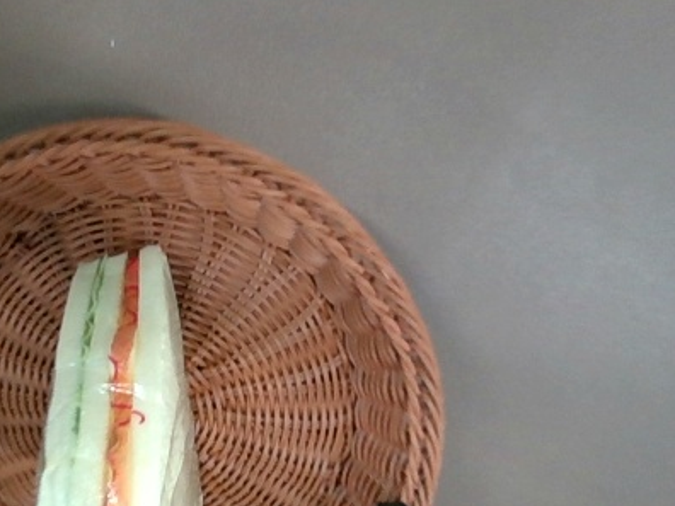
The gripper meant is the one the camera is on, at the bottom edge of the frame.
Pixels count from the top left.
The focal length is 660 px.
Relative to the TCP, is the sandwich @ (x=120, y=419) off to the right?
nope
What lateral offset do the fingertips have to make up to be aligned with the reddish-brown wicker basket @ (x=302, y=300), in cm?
right: 2.8 cm
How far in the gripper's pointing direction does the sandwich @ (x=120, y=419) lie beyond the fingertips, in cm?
10.3 cm
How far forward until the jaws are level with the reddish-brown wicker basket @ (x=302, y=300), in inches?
7.1 in
